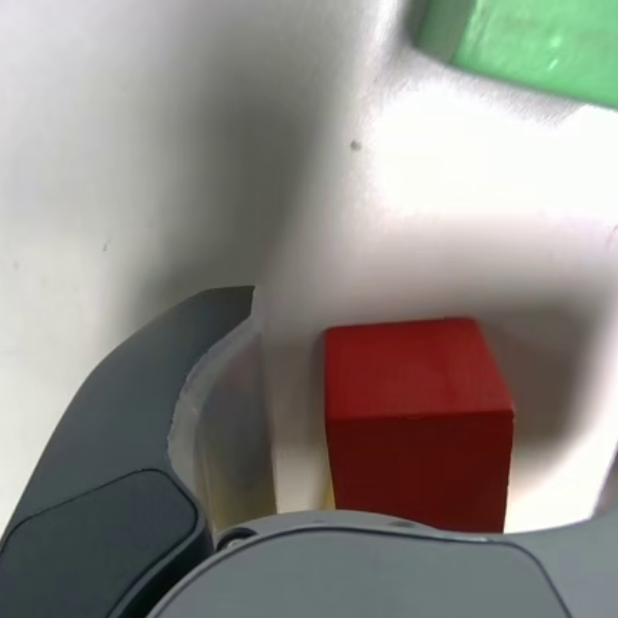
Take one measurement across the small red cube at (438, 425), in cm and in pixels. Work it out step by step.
Actual size: about 3.9 cm
Opposite edges: (326, 425), (513, 425)
Size in pixels = 513 - 326 = 187 px
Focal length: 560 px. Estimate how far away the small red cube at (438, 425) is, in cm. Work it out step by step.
Distance = focal length * actual size / size in pixels = 560 * 3.9 / 187 = 11.7 cm
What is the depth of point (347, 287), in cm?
14.7
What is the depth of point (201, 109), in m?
0.127
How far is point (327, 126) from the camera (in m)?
0.127
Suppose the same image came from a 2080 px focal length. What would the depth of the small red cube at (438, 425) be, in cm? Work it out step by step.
Distance = focal length * actual size / size in pixels = 2080 * 3.9 / 187 = 43.4 cm
